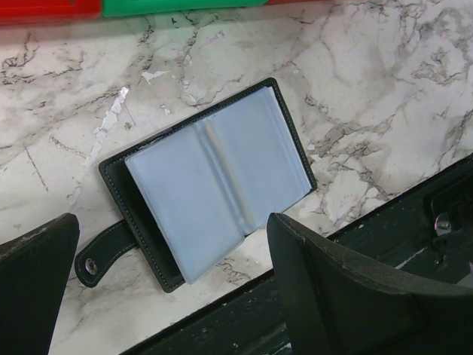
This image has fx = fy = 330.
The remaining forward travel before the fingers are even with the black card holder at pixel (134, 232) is 32 mm.
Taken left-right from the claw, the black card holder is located 30 mm left.
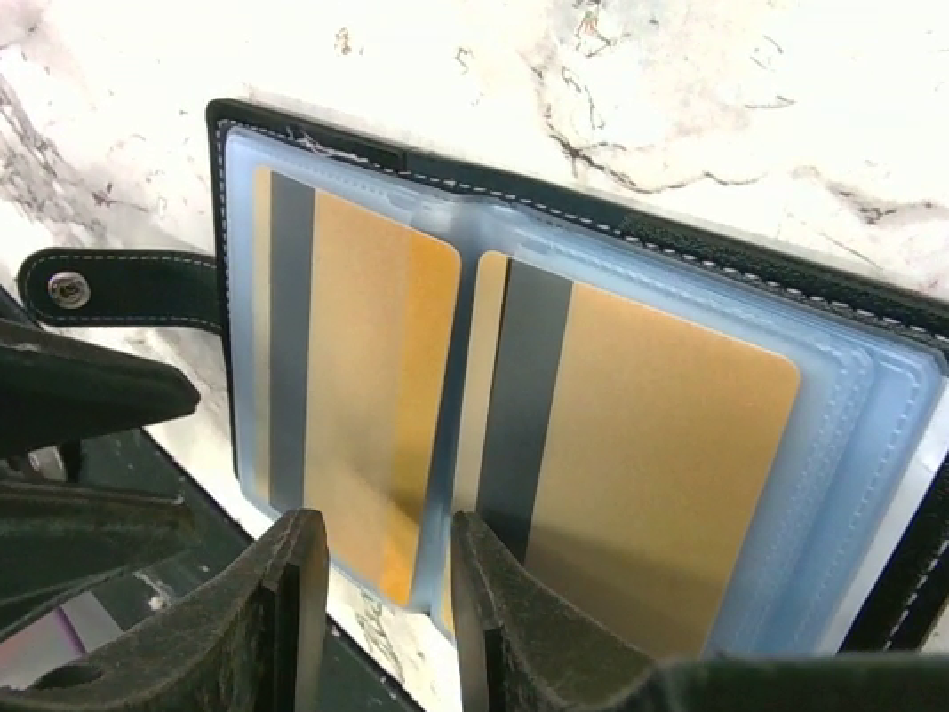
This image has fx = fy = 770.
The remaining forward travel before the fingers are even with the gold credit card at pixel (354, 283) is 35 mm.
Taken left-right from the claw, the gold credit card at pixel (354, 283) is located 6 mm left.
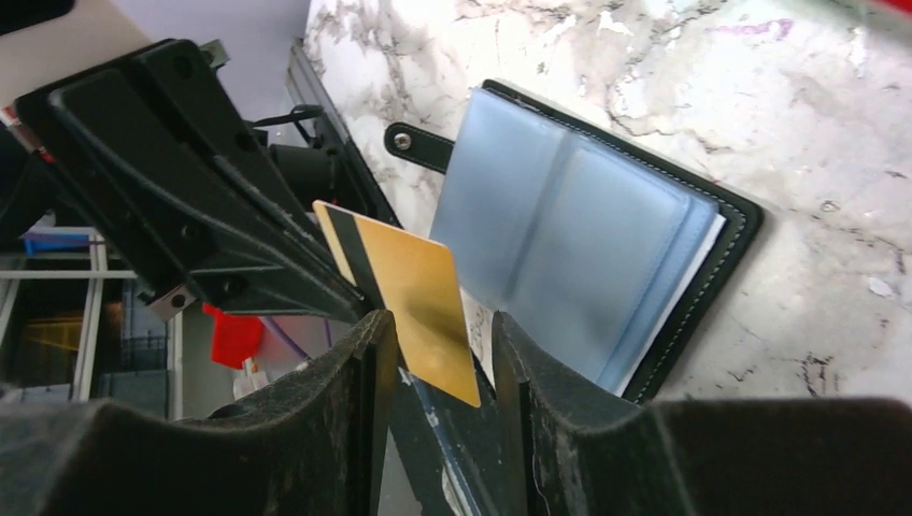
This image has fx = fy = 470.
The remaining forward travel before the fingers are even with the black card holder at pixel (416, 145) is 150 mm.
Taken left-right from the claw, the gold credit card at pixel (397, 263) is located 13 mm left.
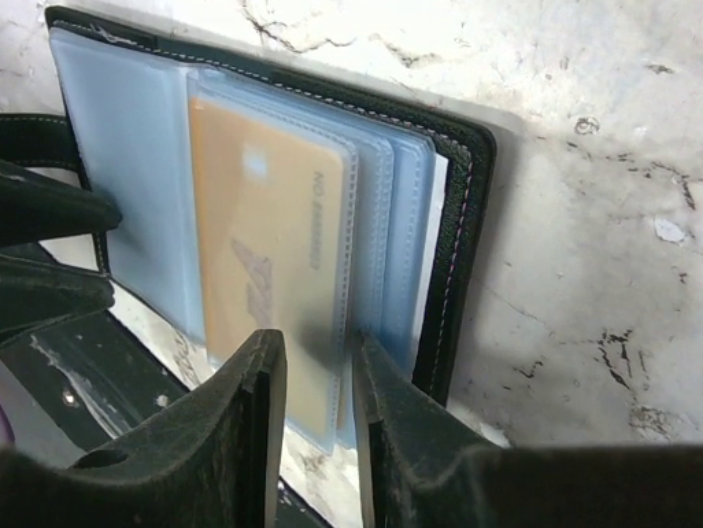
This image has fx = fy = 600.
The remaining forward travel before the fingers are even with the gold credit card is 28 mm.
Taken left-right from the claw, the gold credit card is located 11 mm left.
